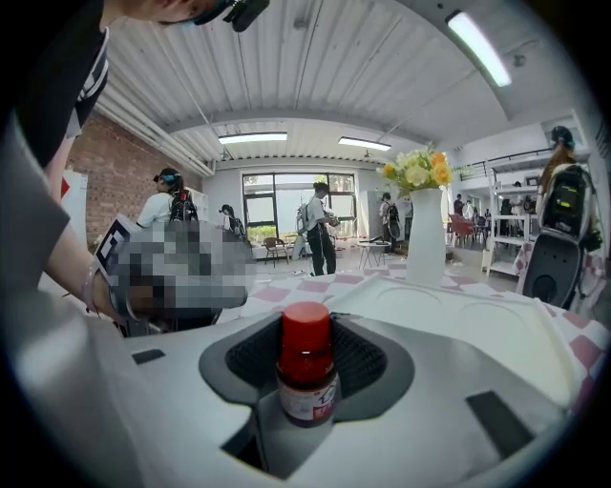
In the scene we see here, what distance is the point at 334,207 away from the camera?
171.30 inches

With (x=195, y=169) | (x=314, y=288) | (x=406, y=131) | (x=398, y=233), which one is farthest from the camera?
(x=398, y=233)

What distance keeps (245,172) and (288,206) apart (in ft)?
5.374

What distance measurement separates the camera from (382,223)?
386.1 cm

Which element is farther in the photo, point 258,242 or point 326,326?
point 258,242

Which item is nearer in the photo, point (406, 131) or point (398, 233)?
point (406, 131)

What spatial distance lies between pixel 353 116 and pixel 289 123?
1209mm

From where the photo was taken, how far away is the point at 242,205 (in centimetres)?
390.9

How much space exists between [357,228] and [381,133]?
2727 mm

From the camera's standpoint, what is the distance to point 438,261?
0.827ft

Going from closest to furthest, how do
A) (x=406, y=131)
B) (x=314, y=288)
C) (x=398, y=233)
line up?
(x=314, y=288) < (x=406, y=131) < (x=398, y=233)

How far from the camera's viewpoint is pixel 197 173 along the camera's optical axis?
10.420 ft

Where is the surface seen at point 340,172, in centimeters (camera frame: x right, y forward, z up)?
(109.3, 426.7, 214.3)

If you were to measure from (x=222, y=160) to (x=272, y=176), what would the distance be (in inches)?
60.43

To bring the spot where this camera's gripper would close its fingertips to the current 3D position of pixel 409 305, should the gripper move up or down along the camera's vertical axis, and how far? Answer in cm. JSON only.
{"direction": "down", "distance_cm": 2.4}

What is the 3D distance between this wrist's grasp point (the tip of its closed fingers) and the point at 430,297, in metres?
0.170

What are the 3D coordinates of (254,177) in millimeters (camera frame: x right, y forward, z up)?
(-1540, 3980, 1876)

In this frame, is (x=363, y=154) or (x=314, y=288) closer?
(x=314, y=288)

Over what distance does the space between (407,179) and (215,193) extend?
4570mm

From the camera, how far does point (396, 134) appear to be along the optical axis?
2277 millimetres

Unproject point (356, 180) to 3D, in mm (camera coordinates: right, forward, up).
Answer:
(1580, 4172, 1867)

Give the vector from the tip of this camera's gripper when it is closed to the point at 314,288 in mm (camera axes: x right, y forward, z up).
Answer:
(30, 271, -77)

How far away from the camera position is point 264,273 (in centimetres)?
295.6

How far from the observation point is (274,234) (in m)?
4.282

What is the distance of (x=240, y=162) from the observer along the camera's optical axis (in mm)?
3583

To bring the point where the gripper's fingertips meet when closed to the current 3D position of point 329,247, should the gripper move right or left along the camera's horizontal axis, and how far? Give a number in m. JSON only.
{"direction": "right", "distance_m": 0.358}

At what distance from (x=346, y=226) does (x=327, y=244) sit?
2553mm
